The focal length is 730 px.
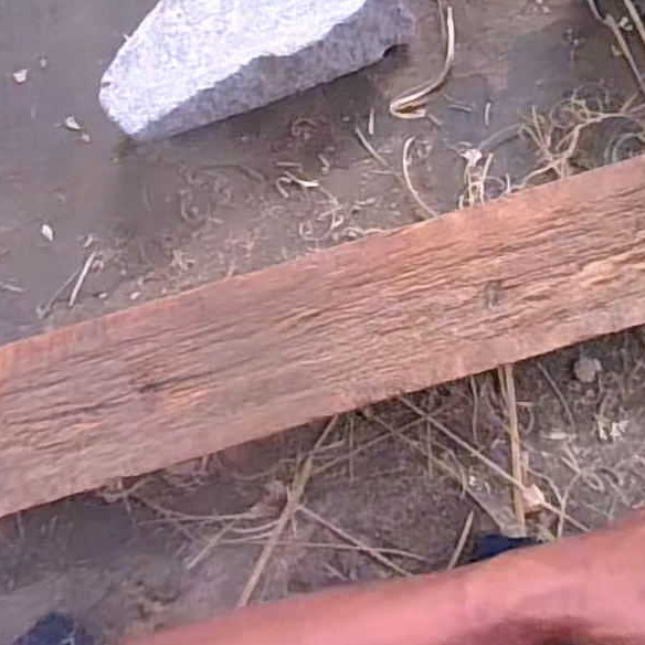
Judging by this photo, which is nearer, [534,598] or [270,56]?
[534,598]

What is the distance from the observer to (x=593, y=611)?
321 millimetres

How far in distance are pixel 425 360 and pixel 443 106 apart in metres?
0.193

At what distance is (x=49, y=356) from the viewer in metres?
0.523

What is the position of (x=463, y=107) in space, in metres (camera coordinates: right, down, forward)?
(0.108, -0.164, 0.529)

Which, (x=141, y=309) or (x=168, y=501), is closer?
(x=141, y=309)

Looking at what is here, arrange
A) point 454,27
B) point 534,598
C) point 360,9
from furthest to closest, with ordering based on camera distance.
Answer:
1. point 454,27
2. point 360,9
3. point 534,598

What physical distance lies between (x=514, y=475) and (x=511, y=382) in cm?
6.7

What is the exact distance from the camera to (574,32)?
51.8cm

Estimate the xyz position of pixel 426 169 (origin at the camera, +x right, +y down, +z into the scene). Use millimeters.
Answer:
(80, -117, 535)

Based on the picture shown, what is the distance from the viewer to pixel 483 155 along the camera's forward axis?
53.1cm

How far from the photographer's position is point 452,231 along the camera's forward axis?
1.625 feet

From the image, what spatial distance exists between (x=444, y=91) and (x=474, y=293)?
160mm

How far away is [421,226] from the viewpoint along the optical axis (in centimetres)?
49.8

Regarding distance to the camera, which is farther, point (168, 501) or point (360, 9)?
point (168, 501)

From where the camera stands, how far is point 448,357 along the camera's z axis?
495 millimetres

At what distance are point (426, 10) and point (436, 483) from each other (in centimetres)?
35.6

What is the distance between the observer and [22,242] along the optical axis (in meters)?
0.569

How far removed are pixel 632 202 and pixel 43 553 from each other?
1.618 ft

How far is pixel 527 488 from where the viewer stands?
21.18 inches

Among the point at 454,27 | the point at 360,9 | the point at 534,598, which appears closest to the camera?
the point at 534,598

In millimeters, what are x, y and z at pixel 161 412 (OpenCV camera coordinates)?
(-107, 58, 521)

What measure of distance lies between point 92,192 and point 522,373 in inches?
13.85
